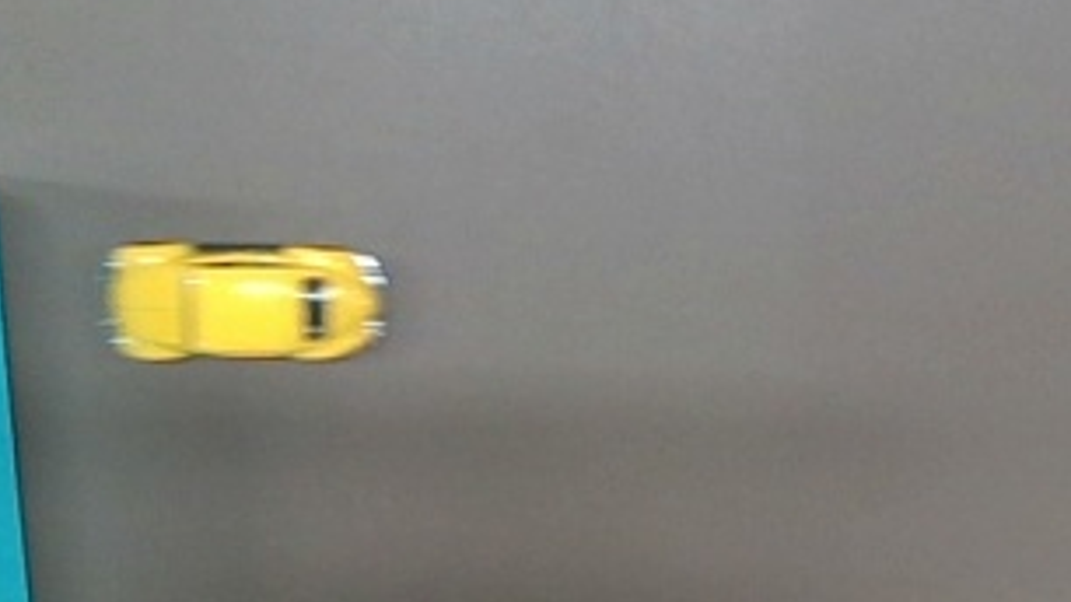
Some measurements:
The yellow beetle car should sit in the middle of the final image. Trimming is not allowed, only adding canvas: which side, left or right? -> left
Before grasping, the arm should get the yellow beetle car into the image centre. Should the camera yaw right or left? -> left
